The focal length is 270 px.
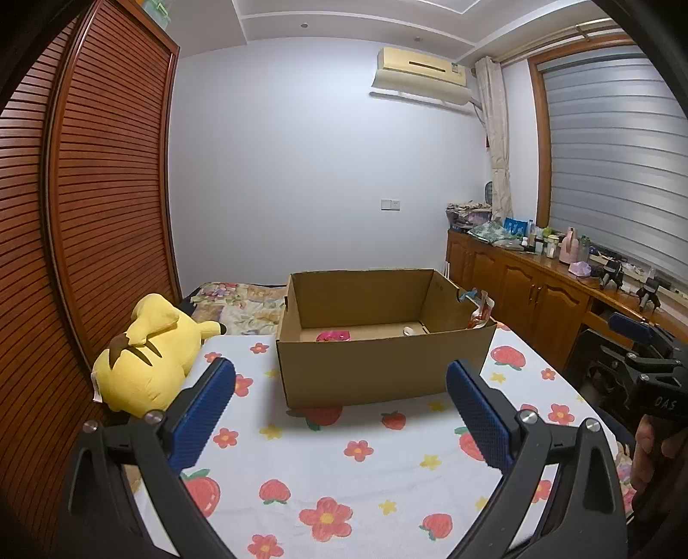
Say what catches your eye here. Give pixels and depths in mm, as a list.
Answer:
- cardboard box [379, 370]: 330 mm

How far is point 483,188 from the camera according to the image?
7.131 feet

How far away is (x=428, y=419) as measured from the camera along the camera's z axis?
32.5cm

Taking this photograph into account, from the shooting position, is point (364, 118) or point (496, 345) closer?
point (496, 345)

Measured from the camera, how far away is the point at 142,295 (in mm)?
843

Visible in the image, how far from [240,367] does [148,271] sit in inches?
32.03

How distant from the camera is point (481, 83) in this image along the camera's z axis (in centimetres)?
158.2

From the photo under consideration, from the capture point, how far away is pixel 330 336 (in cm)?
46.4

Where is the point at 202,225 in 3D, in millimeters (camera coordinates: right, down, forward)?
(-1173, -501, 1964)

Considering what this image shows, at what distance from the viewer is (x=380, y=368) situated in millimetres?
328

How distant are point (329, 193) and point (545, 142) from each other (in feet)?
5.928

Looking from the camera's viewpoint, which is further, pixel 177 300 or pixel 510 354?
pixel 177 300

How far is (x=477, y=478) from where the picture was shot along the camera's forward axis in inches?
8.78

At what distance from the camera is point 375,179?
2.046 metres

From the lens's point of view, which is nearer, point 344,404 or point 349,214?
point 344,404

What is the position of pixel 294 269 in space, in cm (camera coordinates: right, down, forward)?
(-40.5, -13.8, 222.5)

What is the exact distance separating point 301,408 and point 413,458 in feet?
0.562

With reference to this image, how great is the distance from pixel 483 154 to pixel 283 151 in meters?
1.832
